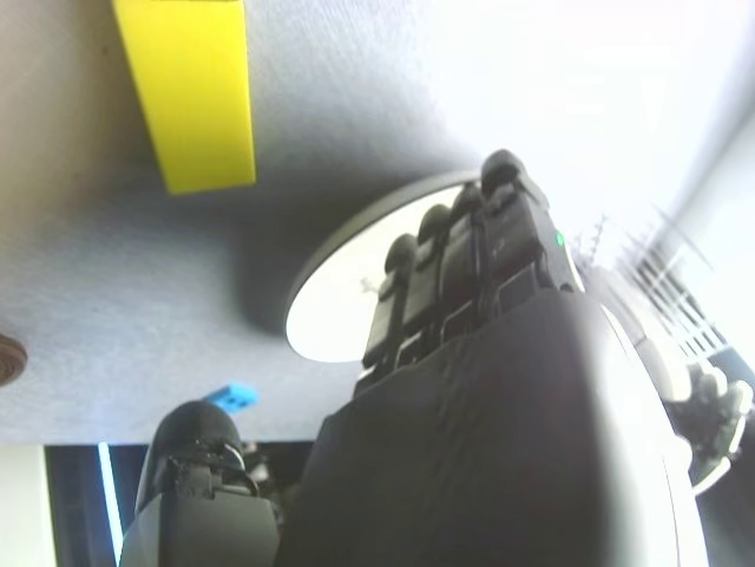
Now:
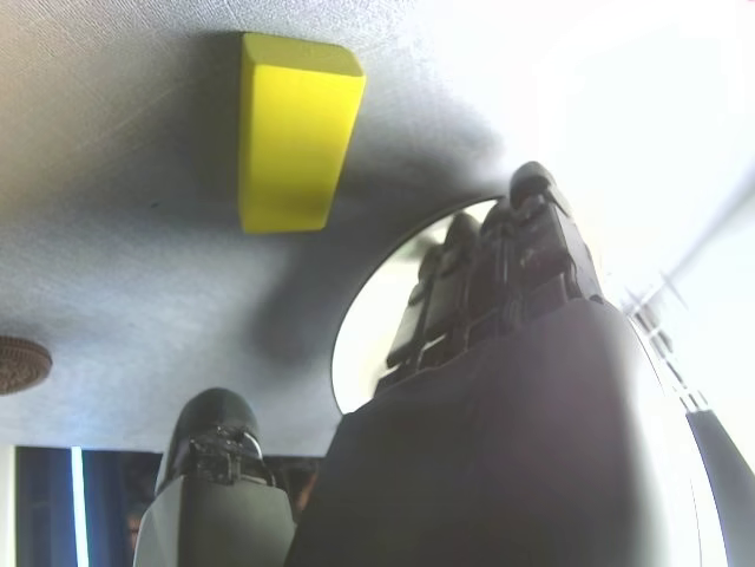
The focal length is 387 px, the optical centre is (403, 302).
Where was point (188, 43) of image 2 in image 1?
out of view
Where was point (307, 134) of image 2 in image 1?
[197, 73]
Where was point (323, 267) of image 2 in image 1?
[279, 233]
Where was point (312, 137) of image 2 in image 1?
[204, 76]
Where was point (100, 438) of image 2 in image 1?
[107, 433]
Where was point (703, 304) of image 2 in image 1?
[713, 243]
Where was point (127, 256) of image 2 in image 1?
[67, 236]
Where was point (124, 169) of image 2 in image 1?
[32, 139]
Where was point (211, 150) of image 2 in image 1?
[116, 110]
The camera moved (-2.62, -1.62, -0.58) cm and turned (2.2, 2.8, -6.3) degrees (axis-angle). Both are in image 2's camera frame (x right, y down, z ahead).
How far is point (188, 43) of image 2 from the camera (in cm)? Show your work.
Same point in image 1: out of view, so can't triangulate
Depth ~ 9.1 cm
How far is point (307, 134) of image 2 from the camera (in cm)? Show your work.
Same point in image 1: (197, 73)
Lens distortion: small
Without the rotation = (197, 73) rotated by (-2.2, -2.8, 6.3) degrees = (203, 65)
Disparity in x = 203 - 307 = -104 px
Pixels from centre = 203 - 403 = -200 px
Depth = (focal length * move right - pixels from centre * move ahead) / disparity = (387 * (-2.62) - (-200) * (-0.58)) / (-104) = (-1013.94 - 116) / (-104) = -1129.94 / (-104) = 10.9 cm
